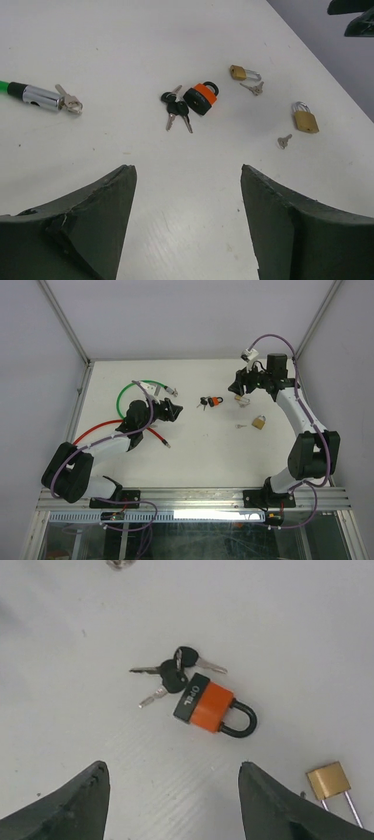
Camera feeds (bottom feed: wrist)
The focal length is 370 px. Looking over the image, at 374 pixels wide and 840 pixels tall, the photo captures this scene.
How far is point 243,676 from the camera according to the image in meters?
0.36

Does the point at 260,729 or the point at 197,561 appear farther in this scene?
the point at 197,561

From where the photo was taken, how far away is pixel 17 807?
1.161 ft

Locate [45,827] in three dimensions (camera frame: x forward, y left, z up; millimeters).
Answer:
(79, 31, -28)

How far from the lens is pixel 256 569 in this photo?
0.39 meters

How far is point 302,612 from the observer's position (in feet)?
1.23

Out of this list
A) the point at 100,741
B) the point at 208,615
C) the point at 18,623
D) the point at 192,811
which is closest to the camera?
the point at 192,811

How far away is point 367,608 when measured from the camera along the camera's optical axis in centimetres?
36.6

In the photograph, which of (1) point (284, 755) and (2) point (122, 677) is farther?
(2) point (122, 677)

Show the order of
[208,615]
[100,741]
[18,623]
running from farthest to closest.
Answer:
[18,623], [208,615], [100,741]

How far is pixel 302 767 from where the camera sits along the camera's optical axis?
1.088ft

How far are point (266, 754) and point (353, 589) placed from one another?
0.18 m

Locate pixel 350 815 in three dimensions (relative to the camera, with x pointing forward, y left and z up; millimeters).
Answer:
(314, -140, -99)

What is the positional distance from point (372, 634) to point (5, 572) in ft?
1.32

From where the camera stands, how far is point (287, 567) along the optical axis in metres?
0.39

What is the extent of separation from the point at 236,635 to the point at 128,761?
0.16 m

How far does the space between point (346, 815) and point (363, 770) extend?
1.70 inches

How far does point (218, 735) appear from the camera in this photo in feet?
1.15

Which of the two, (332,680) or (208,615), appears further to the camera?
(208,615)

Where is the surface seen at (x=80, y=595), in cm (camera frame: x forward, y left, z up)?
(41.2, 11.7, 11.5)

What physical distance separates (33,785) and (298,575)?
0.34 m

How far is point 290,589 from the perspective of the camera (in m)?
0.38

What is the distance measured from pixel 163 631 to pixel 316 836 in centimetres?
33.1
